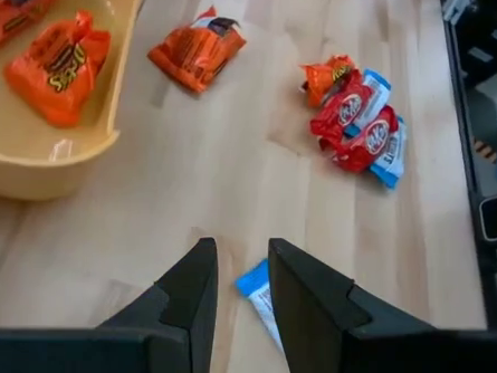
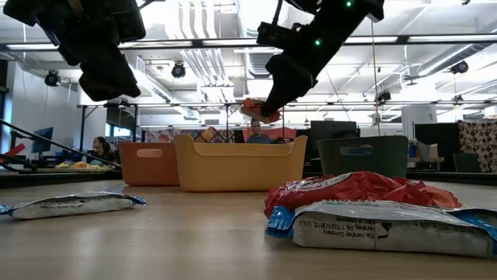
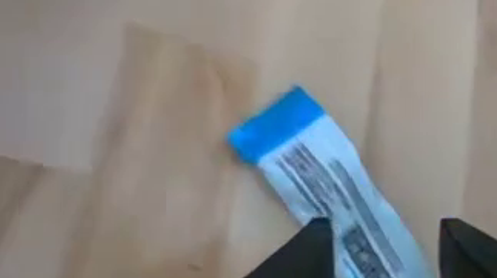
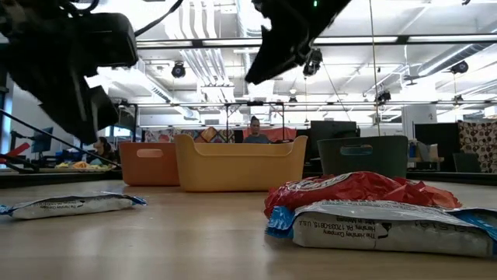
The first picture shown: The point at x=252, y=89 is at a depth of 316 mm.
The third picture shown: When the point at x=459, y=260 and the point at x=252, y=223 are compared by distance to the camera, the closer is the point at x=459, y=260.
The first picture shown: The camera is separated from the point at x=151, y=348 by 35 mm.
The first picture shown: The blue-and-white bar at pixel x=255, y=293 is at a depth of 235 mm.
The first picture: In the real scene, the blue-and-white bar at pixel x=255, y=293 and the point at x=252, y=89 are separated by 173 mm, point to point.
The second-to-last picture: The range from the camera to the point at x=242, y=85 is 173 mm.
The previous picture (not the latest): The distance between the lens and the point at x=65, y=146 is 155 mm.
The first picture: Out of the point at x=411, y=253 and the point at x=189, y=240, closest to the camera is the point at x=189, y=240.
